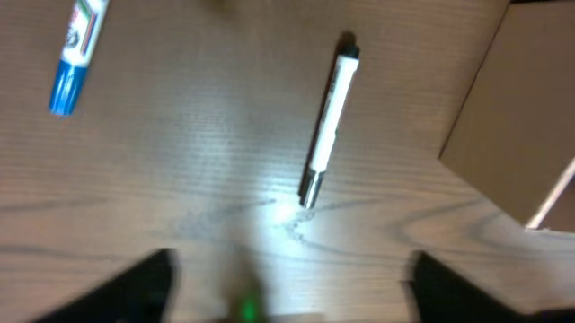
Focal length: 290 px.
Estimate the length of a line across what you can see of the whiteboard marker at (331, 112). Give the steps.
True size ≈ 13.7 cm
Opposite edges: (303, 206), (352, 44)
Apparent size = √((352 - 303)² + (206 - 44)²) = 169 px
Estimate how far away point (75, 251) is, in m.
0.264
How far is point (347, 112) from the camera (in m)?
0.240
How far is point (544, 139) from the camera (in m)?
0.179
